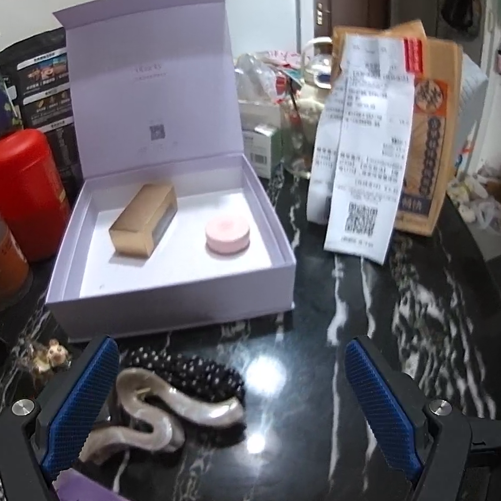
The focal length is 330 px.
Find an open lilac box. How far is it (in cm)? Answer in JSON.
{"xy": [175, 304], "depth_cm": 27.3}
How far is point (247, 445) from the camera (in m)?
0.209
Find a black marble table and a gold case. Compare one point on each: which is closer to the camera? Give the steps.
Black marble table: at (293, 470), depth ≈ 19.1 cm
Gold case: at (143, 224), depth ≈ 34.9 cm
Depths: 19.1 < 34.9
Closer: black marble table
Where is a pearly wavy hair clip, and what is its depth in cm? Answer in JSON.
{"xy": [153, 419], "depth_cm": 19.4}
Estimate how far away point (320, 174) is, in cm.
35.3
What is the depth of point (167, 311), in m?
0.277
